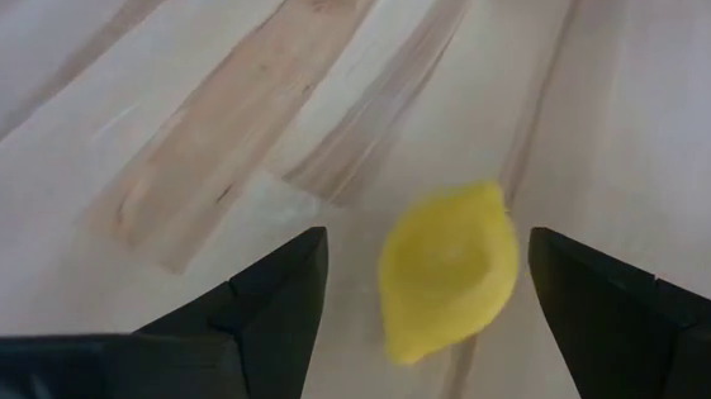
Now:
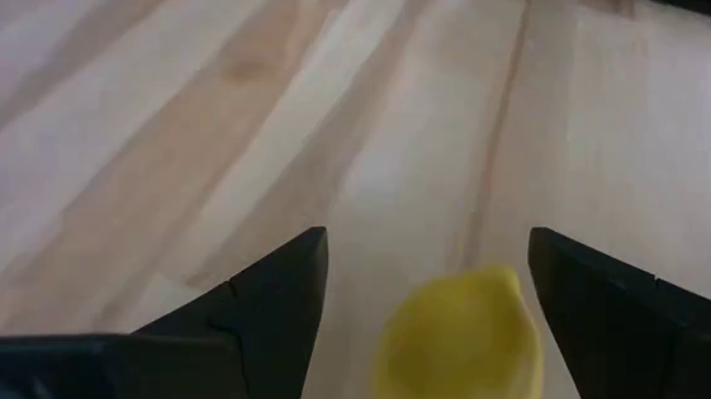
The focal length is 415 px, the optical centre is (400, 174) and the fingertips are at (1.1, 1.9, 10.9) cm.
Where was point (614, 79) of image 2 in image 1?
[659, 46]
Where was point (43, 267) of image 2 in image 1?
[158, 165]
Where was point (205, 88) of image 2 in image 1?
[293, 14]
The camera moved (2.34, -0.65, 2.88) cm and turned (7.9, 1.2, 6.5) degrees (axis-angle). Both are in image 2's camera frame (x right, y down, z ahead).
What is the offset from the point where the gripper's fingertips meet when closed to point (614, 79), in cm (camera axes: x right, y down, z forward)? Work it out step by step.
In image 1: (659, 46)
Lens distortion: small, but the point shifts too little to triangulate reliably
Estimated depth ≈ 23.9 cm
Right of the camera = (x - centre x) * depth / focal length = (614 - 400) * 23.9 / 415 = 12.3 cm
Down from the camera = (y - centre y) * depth / focal length = (79 - 174) * 23.9 / 415 = -5.5 cm
From the fingertips = (right, down, depth) - fingertips = (12.3, -5.5, 23.9) - (1.1, 1.9, 10.9) = (11.2, -7.4, 13.0) cm
If I closed now, would that point be between the fingertips? no
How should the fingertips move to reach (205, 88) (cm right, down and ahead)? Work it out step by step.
In image 1: (293, 14)
Lens distortion: small
Without the rotation = (293, 14) rotated by (-7.9, -1.2, -6.5) degrees = (274, 89)
Parallax in x = 274 - 205 = 69 px
Pixels from centre = 274 - 400 = -126 px
Depth = (focal length * move right - pixels from centre * move ahead) / parallax = (415 * 2.34 - (-126) * 2.88) / 69 = (971.1 - (-362.88)) / 69 = 1333.98 / 69 = 19.3 cm
Right of the camera = (x - centre x) * depth / focal length = (205 - 400) * 19.3 / 415 = -9.1 cm
Down from the camera = (y - centre y) * depth / focal length = (88 - 174) * 19.3 / 415 = -4.0 cm
From the fingertips = (right, down, depth) - fingertips = (-9.1, -4.0, 19.3) - (1.1, 1.9, 10.9) = (-10.2, -5.9, 8.4) cm
If I closed now, would that point be between the fingertips? no
